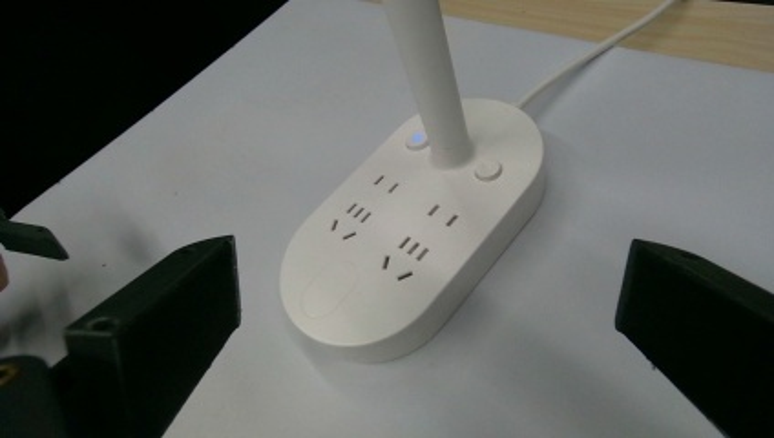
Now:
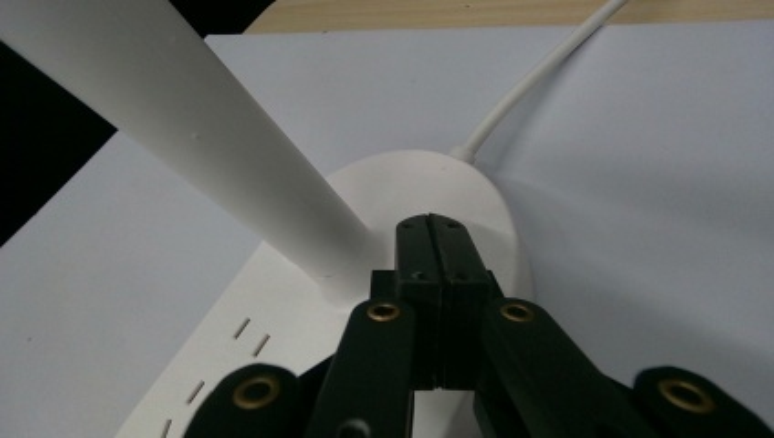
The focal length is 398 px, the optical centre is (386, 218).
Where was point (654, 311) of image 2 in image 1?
[605, 199]
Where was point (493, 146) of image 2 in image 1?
[532, 109]
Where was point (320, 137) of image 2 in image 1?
[409, 86]
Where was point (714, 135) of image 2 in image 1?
[658, 120]
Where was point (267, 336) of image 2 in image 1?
[396, 184]
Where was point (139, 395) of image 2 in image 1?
[278, 227]
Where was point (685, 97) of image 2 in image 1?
[649, 98]
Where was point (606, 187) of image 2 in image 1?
[595, 139]
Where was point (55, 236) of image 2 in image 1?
[172, 127]
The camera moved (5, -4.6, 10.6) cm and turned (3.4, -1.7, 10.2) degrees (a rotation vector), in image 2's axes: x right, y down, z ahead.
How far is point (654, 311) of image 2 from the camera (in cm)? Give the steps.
In image 1: (605, 199)
Lens distortion: small
Without the rotation = (605, 199) rotated by (-3.4, 1.7, -10.2) degrees = (615, 182)
Shift in y = 182 - 311 = -129 px
Pixels from centre = 182 - 218 = -36 px
Depth = (focal length * move down - pixels from centre * move ahead) / shift = (398 * (-4.6) - (-36) * 10.6) / (-129) = (-1830.8 - (-381.6)) / (-129) = -1449.2 / (-129) = 11.2 cm
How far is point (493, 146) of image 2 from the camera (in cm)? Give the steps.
In image 1: (532, 109)
Lens distortion: small
Without the rotation = (532, 109) rotated by (-3.4, 1.7, -10.2) degrees = (523, 108)
Shift in y = 108 - 146 = -38 px
Pixels from centre = 108 - 218 = -110 px
Depth = (focal length * move down - pixels from centre * move ahead) / shift = (398 * (-4.6) - (-110) * 10.6) / (-38) = (-1830.8 - (-1166)) / (-38) = -664.8 / (-38) = 17.5 cm
